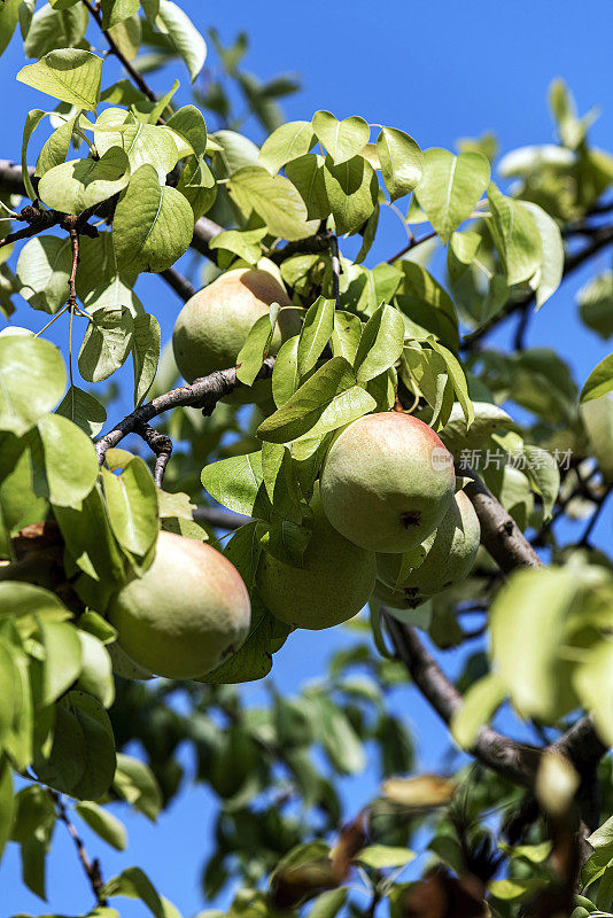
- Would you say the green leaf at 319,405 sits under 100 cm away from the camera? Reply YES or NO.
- YES.
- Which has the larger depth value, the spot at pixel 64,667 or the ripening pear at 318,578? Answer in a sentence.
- Of the spot at pixel 64,667 and the ripening pear at 318,578, the more distant from the viewpoint is the ripening pear at 318,578.
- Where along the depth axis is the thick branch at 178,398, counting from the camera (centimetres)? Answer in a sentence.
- The distance from the camera to the thick branch at 178,398 is 84.9 cm.
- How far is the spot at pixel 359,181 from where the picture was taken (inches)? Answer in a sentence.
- Looking through the camera, the spot at pixel 359,181 is about 36.5 in away.
